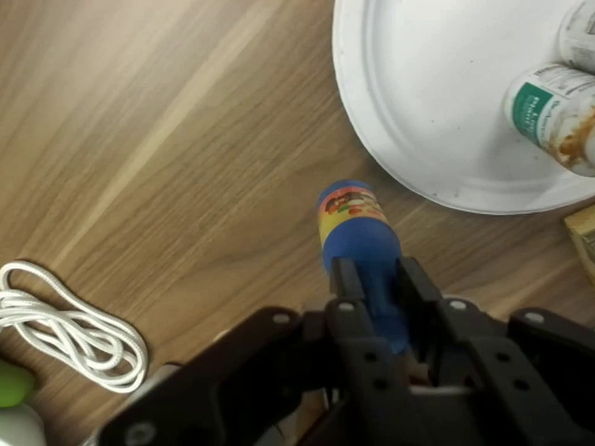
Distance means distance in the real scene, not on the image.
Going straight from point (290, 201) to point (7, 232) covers 21.6 centimeters.
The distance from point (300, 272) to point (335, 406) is 24.6 centimeters.
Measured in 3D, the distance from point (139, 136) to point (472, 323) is 24.8 centimeters.
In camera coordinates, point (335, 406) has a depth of 9.4 centimeters.
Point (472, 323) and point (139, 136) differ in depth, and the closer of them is point (472, 323).
